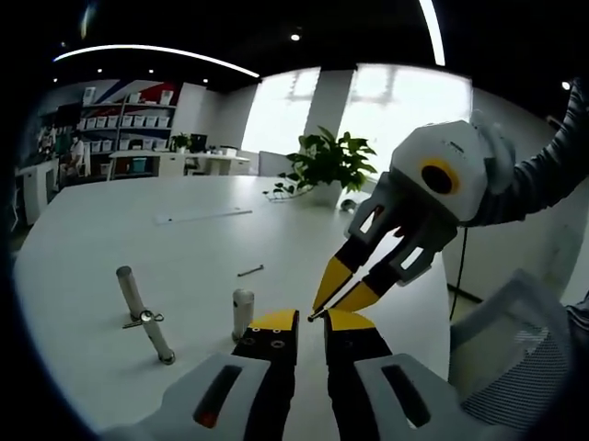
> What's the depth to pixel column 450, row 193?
9.7cm.
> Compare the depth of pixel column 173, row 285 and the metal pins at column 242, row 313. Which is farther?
Pixel column 173, row 285.
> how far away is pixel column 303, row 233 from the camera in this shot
51.1cm.
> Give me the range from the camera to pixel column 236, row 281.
26.5cm.
